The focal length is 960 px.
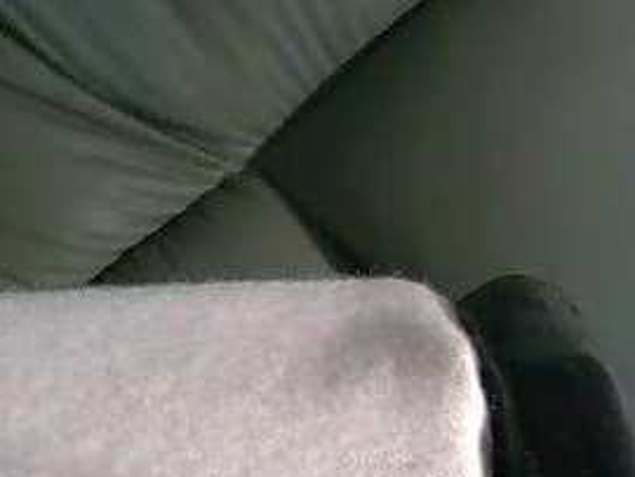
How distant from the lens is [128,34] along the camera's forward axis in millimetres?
715

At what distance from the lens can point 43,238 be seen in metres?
0.742

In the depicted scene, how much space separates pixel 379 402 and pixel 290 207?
686 mm

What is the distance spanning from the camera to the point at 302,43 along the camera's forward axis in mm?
722

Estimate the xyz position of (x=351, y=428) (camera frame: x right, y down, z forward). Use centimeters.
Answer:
(0.2, 1.3, 6.4)

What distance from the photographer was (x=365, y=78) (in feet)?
2.382

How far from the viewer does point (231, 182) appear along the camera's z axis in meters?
0.765

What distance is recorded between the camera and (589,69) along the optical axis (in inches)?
26.23

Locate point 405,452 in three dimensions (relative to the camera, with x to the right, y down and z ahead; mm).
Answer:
(6, 14, 63)

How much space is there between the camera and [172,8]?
709 mm

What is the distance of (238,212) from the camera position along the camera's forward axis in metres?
0.751

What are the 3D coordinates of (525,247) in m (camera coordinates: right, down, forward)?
(0.149, 0.007, 0.666)

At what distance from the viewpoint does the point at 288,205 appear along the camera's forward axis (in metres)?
0.751

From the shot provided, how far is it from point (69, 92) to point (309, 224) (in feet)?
0.682
